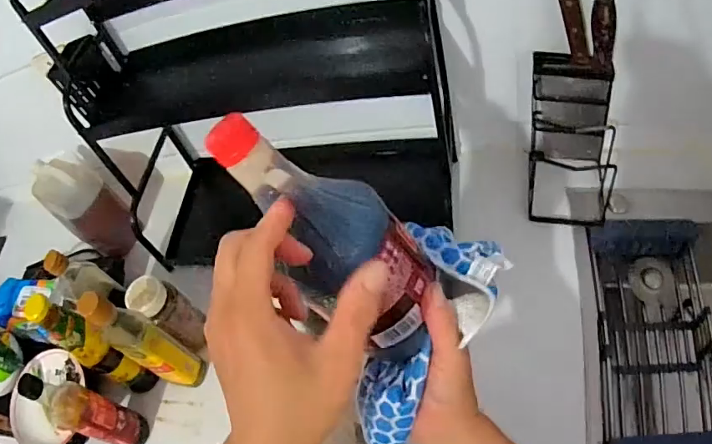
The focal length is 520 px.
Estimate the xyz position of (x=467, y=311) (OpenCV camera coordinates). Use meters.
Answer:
(0.081, 0.063, 0.360)

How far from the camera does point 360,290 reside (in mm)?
253

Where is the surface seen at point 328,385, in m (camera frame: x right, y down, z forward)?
(-0.013, 0.081, 0.245)

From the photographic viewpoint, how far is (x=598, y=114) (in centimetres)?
71.2

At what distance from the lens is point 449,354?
0.353 meters

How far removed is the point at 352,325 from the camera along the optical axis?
249 millimetres

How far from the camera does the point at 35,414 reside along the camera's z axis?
2.193 ft

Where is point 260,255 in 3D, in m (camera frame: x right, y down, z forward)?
(-0.050, 0.017, 0.263)

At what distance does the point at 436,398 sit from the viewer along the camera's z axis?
359mm

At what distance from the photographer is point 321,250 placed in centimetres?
31.4

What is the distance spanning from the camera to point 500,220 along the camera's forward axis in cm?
80.7

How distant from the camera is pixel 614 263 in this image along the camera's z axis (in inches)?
29.86
